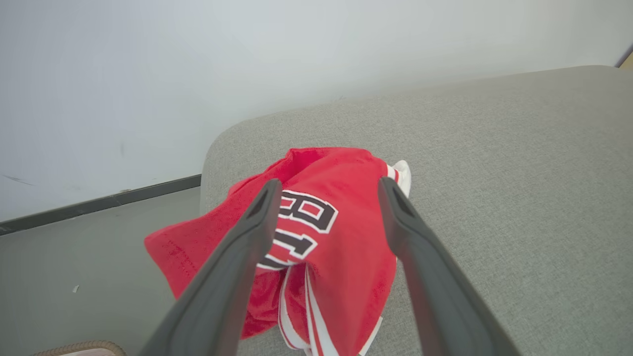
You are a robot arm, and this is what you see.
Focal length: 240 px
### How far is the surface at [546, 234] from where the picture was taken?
24.4 cm.

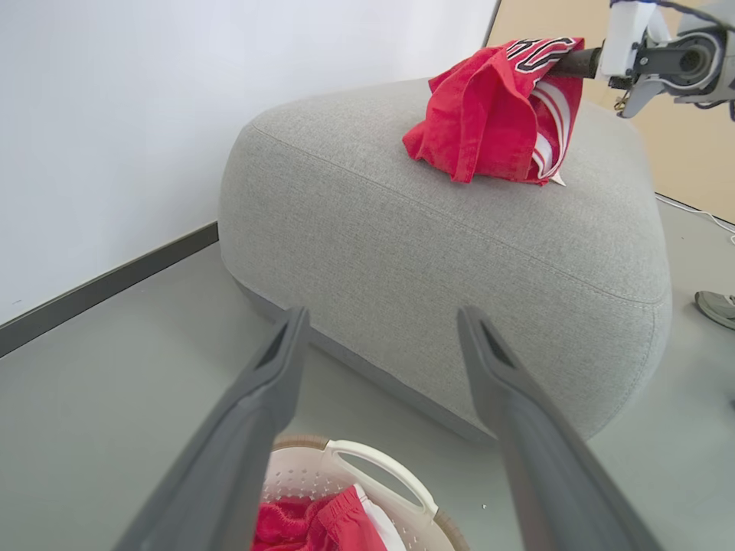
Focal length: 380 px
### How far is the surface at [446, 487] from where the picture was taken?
49.1 cm.

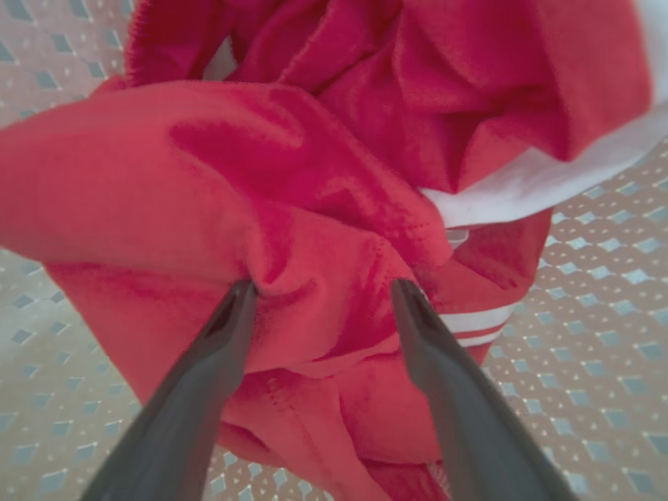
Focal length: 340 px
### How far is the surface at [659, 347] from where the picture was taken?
9.9 cm.

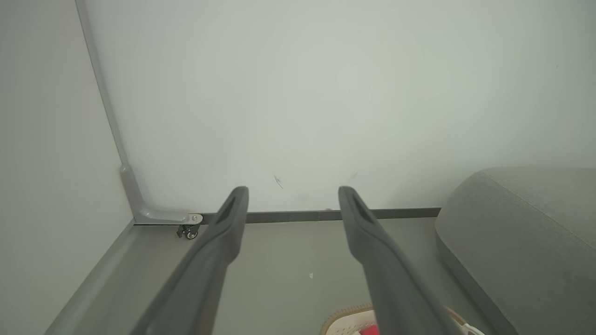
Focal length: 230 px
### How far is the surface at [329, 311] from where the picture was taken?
55.3 cm.

